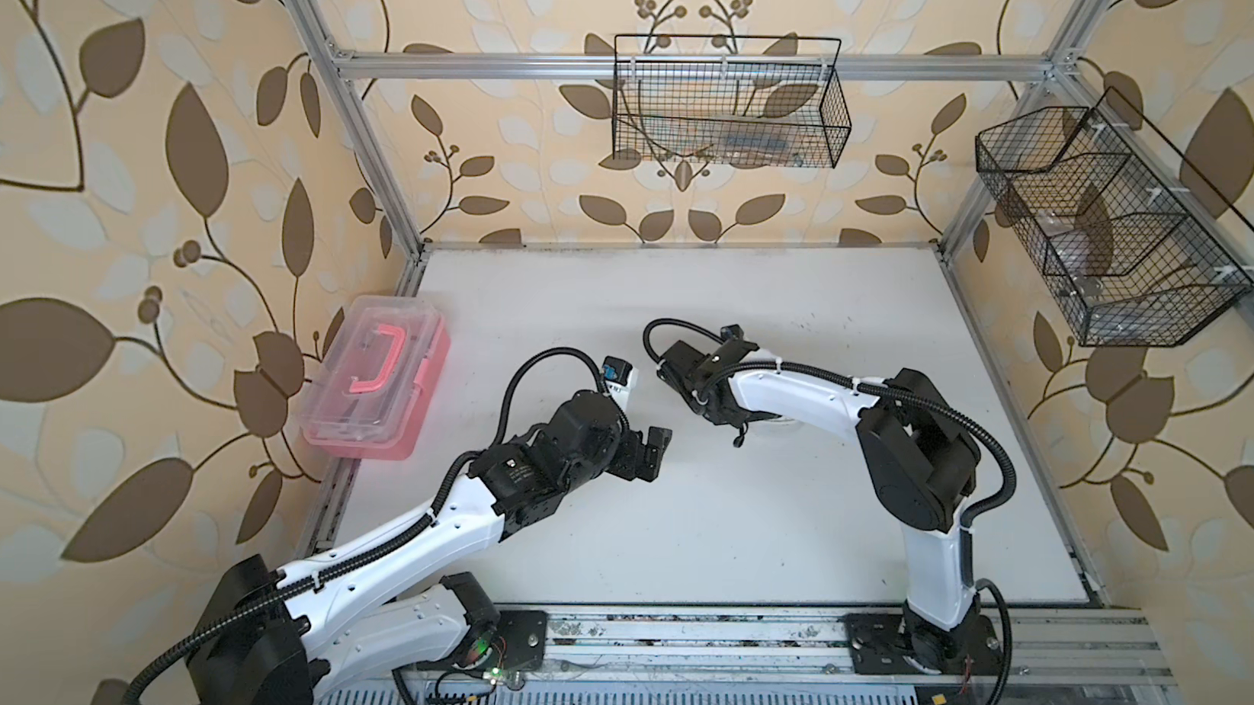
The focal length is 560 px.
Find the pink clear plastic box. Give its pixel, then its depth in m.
(376, 395), 0.883 m
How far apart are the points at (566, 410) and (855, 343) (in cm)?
68.3
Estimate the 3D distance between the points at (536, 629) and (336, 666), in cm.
32.9
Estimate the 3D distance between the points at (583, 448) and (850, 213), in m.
0.850
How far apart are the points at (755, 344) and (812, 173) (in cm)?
56.8
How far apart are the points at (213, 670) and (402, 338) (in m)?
0.555
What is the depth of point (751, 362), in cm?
66.9
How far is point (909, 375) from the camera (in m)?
0.546
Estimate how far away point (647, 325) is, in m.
0.821
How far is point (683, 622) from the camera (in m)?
0.776
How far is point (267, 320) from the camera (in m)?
0.813
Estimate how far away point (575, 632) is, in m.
0.765
